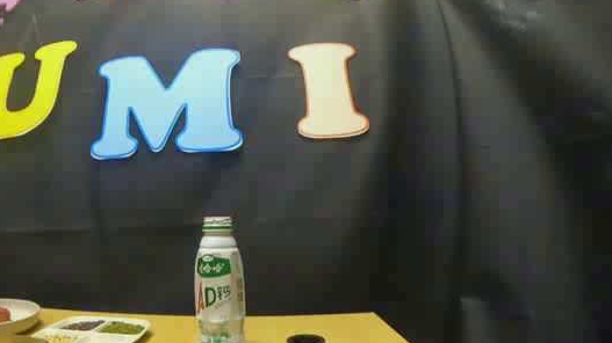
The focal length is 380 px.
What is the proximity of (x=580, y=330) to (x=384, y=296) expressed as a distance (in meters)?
0.432

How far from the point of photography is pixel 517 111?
719mm

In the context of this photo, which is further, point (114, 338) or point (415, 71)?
point (415, 71)

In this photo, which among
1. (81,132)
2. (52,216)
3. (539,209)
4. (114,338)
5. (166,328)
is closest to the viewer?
(114,338)

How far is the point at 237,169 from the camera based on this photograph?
31.78 inches

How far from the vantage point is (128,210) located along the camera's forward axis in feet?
2.456

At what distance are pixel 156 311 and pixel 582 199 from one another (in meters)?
0.882

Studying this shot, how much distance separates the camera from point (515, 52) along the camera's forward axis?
0.734 metres

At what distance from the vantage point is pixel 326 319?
0.613 m

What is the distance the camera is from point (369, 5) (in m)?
0.986

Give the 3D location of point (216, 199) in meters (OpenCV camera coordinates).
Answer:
(-0.187, 0.065, 0.785)

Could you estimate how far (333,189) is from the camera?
820 mm

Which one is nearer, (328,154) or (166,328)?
(166,328)

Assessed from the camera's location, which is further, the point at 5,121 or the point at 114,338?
the point at 5,121

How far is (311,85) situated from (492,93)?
16.44 inches

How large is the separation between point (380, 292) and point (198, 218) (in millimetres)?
434

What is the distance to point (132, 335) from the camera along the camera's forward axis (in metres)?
0.433

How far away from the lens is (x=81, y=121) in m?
0.774

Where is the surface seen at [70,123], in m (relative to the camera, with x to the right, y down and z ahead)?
(-0.537, -0.159, 0.768)

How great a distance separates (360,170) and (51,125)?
0.728 metres

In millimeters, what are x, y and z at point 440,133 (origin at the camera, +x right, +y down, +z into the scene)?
(315, -113, 860)

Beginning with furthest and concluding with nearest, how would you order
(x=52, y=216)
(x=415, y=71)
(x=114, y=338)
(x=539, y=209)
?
(x=415, y=71), (x=52, y=216), (x=539, y=209), (x=114, y=338)

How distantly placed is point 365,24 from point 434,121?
357mm
